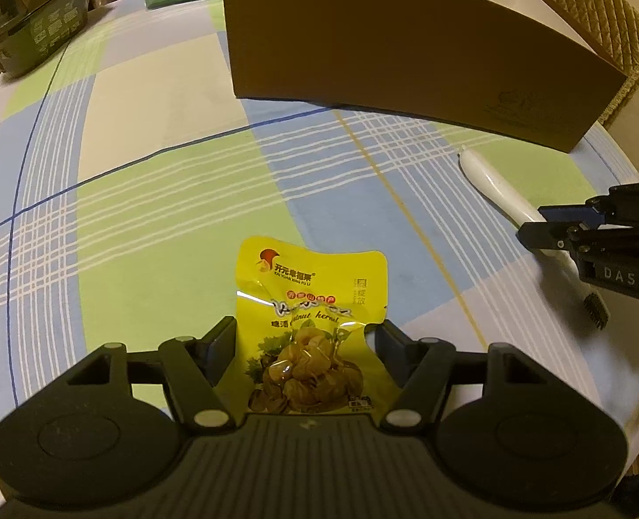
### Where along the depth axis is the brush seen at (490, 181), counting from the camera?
Approx. 0.209 m

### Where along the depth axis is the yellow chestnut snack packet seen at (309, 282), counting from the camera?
Approx. 0.161 m

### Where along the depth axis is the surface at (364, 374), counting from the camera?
Approx. 0.138 m

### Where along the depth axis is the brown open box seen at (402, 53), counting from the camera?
Approx. 0.193 m

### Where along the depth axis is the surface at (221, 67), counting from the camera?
Approx. 0.259 m

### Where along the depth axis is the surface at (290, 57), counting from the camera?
Approx. 0.202 m

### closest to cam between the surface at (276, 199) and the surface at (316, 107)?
The surface at (276, 199)

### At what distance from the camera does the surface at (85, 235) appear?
Approx. 0.180 m

